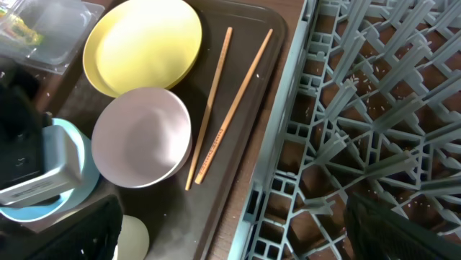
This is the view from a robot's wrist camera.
Input: How far ahead along the tool axis is the white bowl at column 140, row 137 from the TCP?
Output: 20.9 cm
Input: Test item: indicate whether the white bowl at column 140, row 137 is located left or right of the gripper.
Output: left
